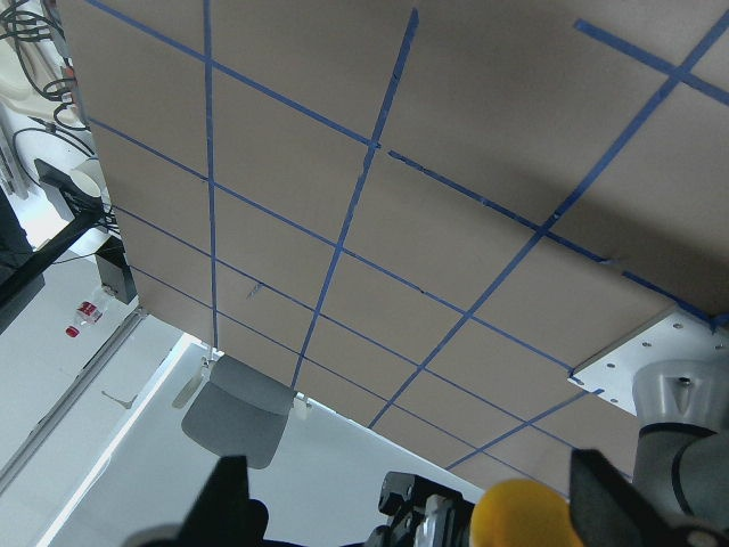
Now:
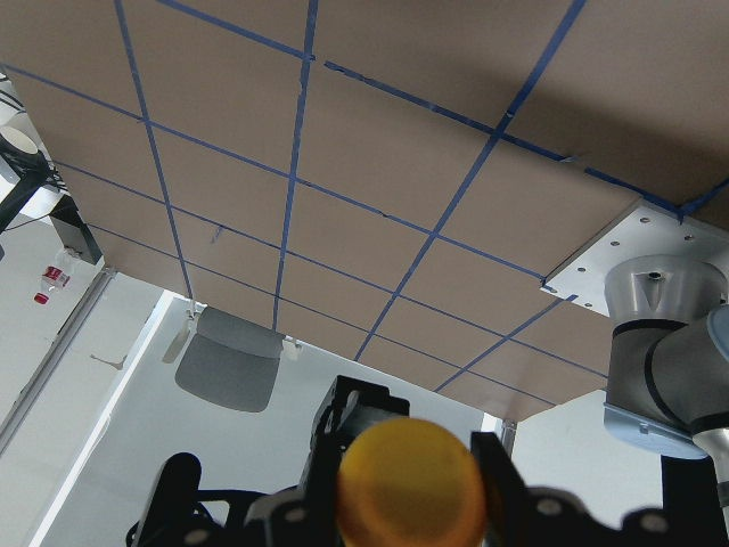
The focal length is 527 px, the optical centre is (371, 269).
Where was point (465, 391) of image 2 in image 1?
[477, 472]
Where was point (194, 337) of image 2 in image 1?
[206, 385]
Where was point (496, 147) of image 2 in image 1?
[539, 243]
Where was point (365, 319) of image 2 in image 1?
[386, 388]
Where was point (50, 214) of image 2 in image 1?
[96, 253]
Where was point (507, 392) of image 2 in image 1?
hidden
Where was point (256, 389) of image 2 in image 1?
[261, 444]
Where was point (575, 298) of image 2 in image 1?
[601, 392]
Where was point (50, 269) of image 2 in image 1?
[85, 304]
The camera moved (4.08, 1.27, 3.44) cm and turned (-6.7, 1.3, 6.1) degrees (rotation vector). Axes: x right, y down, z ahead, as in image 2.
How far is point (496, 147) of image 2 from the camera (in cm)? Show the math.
In image 1: (539, 243)
Lens distortion: small
Without the rotation = (539, 243) rotated by (6.7, -1.3, -6.1) degrees = (521, 164)
Disparity in x = 521 - 496 = 25 px
Pixels from centre = 521 - 371 = 150 px
Depth = (focal length * move right - pixels from centre * move ahead) / disparity = (527 * 4.08 - 150 * 3.44) / 25 = (2150.16 - 516) / 25 = 1634.16 / 25 = 65.4 cm
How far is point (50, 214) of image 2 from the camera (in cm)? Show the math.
In image 1: (96, 253)
Lens distortion: small
Without the rotation = (96, 253) rotated by (6.7, -1.3, -6.1) degrees = (75, 221)
Disparity in x = 75 - 50 = 25 px
Pixels from centre = 75 - 371 = -296 px
Depth = (focal length * move right - pixels from centre * move ahead) / disparity = (527 * 4.08 - (-296) * 3.44) / 25 = (2150.16 - (-1018.24)) / 25 = 3168.4 / 25 = 126.7 cm
